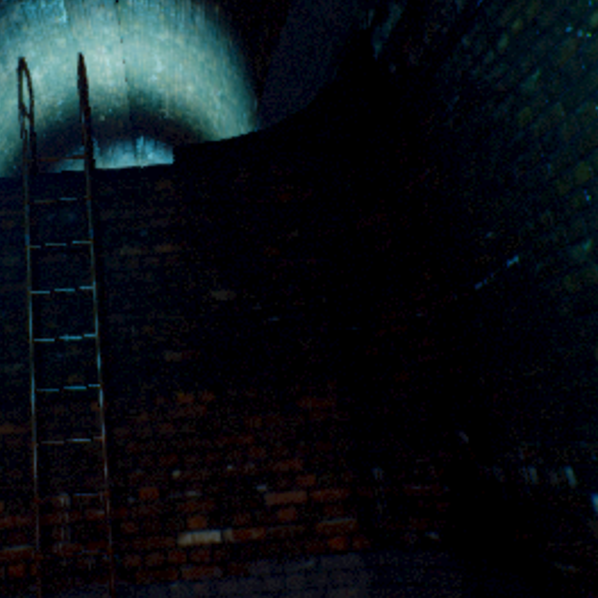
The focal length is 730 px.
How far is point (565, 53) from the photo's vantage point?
3043mm

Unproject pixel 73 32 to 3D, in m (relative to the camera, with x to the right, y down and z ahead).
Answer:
(-3.74, -4.43, 11.19)

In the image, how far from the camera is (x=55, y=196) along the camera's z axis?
4.96 metres

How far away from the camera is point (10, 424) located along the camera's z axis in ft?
15.2

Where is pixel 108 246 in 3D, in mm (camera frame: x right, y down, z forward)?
(-1358, -370, 4965)

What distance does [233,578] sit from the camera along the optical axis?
4729mm

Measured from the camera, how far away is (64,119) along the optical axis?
14.1 m

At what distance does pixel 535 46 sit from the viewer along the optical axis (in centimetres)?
323

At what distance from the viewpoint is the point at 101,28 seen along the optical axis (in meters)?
11.2

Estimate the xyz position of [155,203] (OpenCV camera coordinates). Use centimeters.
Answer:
(-104, -69, 508)

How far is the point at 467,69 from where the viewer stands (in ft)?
12.6

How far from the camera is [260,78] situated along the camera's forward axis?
31.1ft
